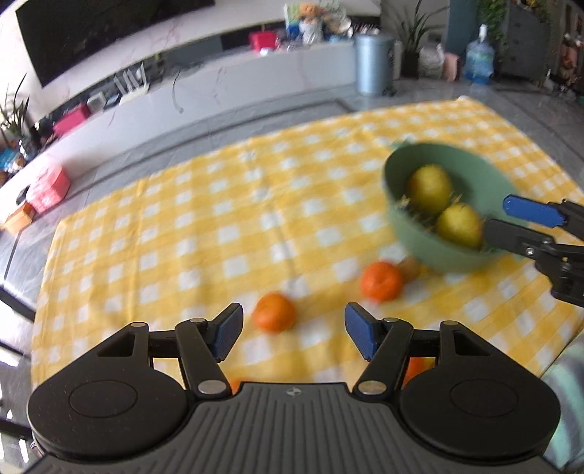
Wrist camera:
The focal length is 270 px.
Query: Estimate how far the point at (235, 237) lies from the point at (223, 290) in the physical scene. I need it in mm. A rough figure will do.
Result: About 81 mm.
Query: I'm checking: the desk at (183, 237) further than 200 mm from the camera? It may not be in the frame, in which case answer not visible.
Result: Yes.
Query: Give the pixel coordinates of the green bowl. It may not be in the frame, in which case answer not visible.
Result: (427, 248)
Query: In this photo, does the point at (478, 73) lie less than 4000 mm from the point the shot was taken from?
Result: Yes.
